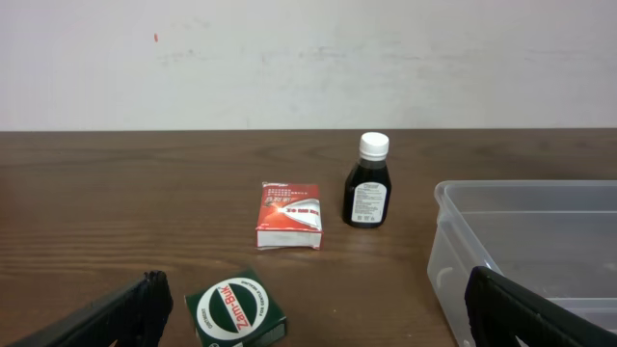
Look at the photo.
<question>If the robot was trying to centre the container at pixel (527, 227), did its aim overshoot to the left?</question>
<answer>yes</answer>
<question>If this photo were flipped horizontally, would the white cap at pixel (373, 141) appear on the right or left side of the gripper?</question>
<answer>left</answer>
